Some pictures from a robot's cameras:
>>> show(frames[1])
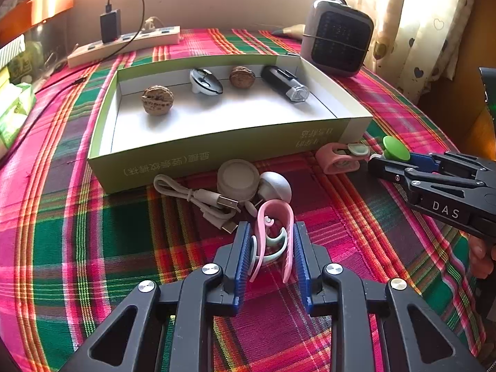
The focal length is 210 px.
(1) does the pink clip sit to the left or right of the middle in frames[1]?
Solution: right
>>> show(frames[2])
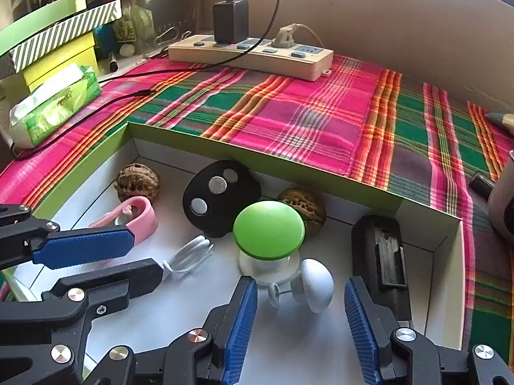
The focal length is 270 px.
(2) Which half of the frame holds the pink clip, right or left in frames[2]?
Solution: left
